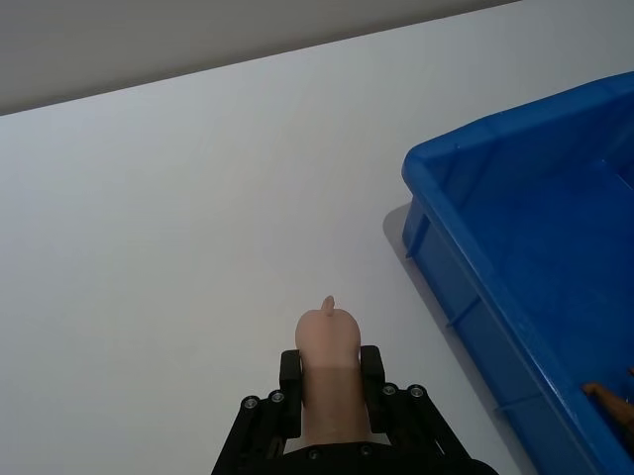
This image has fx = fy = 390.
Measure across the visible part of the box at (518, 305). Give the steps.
Real size ≈ 15.7 cm
Edges: (518, 107), (518, 435)
Size in the image = 435 - 107 = 328 px
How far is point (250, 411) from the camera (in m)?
0.146
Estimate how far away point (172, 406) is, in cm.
18.8
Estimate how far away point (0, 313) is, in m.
0.203
